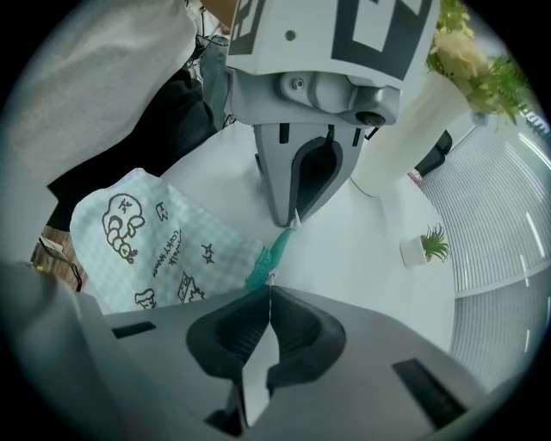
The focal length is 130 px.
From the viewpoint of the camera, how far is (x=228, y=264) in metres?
0.097

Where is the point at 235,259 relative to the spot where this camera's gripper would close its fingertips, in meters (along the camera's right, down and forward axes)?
(-0.024, -0.023, -0.005)

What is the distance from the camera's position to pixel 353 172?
21.9cm

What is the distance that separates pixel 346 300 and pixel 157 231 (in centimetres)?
20.3

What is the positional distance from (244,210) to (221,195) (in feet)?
0.111

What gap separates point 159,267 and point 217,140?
0.202 metres

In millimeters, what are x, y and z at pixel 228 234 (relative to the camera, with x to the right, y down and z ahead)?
(-41, 11, 116)

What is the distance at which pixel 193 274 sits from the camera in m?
0.080

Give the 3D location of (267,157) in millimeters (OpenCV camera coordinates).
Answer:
(-4, -42, 79)

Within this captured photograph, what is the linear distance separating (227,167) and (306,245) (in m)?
0.146

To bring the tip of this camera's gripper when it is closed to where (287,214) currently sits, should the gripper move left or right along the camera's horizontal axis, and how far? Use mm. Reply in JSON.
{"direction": "right", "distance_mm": 21}

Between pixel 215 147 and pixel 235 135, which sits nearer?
pixel 215 147

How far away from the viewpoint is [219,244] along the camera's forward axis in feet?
0.341

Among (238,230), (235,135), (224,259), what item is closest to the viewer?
(224,259)

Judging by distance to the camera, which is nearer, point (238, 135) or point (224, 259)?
point (224, 259)

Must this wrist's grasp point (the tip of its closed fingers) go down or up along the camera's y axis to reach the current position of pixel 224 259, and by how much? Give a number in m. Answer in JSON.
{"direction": "up", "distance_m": 0.023}

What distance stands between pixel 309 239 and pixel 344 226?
0.064m

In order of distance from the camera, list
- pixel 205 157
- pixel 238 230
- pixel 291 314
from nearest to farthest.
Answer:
1. pixel 291 314
2. pixel 238 230
3. pixel 205 157

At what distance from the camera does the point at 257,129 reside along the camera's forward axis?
0.067m

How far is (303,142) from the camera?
0.076 metres

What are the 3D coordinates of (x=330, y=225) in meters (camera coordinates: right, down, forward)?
(0.077, 0.004, 0.166)

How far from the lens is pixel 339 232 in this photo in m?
0.166

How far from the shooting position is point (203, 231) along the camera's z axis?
0.326ft

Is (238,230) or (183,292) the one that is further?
(238,230)

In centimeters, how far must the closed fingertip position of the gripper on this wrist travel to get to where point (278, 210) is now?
6.6

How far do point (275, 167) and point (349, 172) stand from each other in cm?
6.7

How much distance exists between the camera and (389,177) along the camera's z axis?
0.171 m
